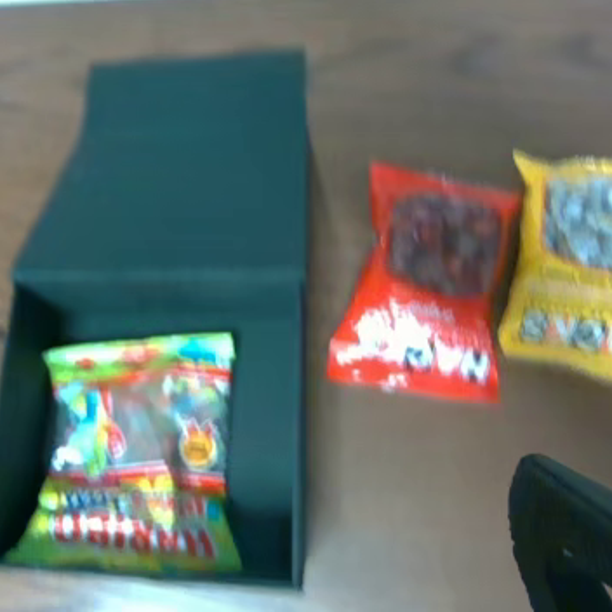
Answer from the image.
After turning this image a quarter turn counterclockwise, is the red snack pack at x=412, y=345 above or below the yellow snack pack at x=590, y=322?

Below

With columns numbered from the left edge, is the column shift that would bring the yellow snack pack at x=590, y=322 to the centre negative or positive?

Negative

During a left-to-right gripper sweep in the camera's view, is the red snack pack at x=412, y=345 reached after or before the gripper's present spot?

After

